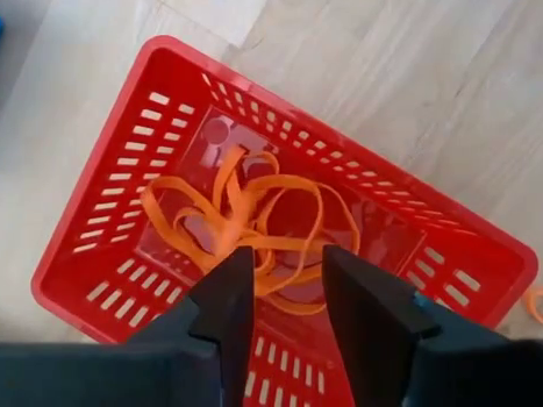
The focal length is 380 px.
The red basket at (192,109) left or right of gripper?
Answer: Left
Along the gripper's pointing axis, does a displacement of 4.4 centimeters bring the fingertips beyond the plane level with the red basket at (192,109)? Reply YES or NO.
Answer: NO
